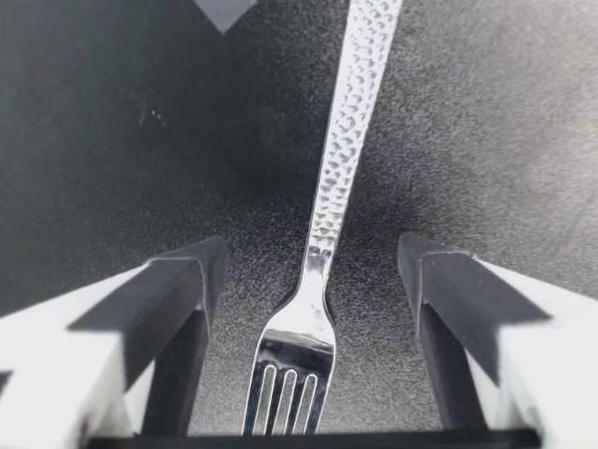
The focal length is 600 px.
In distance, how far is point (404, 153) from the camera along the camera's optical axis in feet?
0.58

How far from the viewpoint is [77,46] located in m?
0.17

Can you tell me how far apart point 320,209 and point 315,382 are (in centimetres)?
5.7

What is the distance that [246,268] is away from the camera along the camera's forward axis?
18.6 centimetres

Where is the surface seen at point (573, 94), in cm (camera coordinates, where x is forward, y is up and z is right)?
(17.2, 3.7, 7.4)

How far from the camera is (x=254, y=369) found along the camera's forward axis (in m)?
0.19

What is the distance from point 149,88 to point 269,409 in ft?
0.35

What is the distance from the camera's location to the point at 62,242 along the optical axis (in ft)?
0.61

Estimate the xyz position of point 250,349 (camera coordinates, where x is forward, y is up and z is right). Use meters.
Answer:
(0.192, -0.041, -0.021)

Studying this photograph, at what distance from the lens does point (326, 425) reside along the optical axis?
197 millimetres

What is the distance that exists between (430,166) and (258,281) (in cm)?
6.3

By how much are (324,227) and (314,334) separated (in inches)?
1.37

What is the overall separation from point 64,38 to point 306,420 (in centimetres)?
14.0

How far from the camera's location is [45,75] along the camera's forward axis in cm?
17.7

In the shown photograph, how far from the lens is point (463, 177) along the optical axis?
0.582ft

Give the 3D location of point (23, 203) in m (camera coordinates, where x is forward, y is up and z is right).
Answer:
(0.185, 0.006, -0.091)

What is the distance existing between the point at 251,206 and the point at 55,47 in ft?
0.24

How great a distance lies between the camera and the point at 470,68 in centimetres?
17.1
